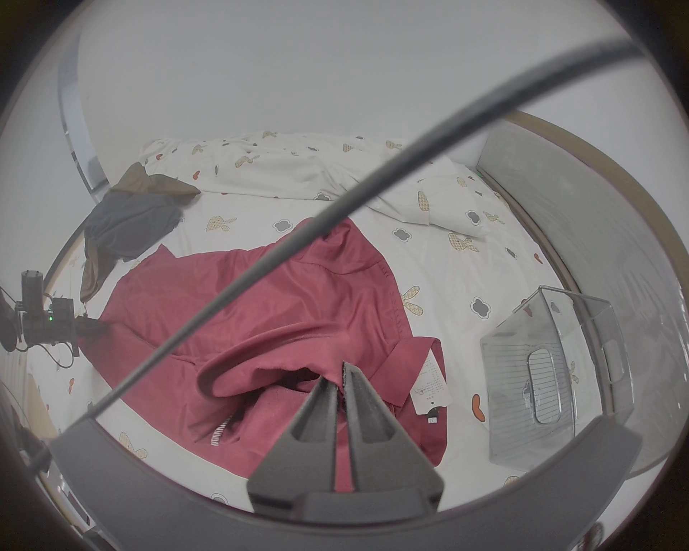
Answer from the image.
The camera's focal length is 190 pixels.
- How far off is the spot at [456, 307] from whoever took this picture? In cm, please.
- roughly 31 cm
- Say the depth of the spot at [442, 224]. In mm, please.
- roughly 427 mm
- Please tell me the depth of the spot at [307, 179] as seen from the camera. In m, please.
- roughly 0.48 m
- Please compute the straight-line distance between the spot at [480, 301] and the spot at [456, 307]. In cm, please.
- roughly 7 cm
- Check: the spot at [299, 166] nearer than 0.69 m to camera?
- yep
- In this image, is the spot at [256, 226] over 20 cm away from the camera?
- yep
